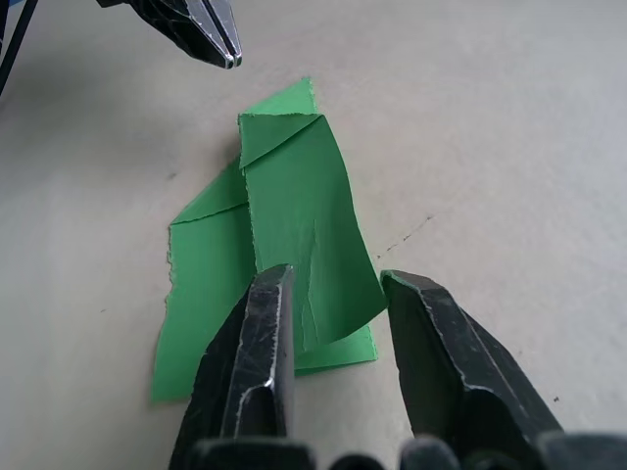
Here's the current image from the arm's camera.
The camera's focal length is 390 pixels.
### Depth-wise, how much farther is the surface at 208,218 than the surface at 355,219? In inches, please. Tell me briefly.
by 2 inches

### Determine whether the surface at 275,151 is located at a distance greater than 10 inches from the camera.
nope

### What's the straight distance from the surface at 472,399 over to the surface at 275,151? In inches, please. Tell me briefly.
Around 4 inches.

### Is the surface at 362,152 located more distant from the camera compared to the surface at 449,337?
yep

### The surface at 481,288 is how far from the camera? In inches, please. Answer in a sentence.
The depth is 5 inches.

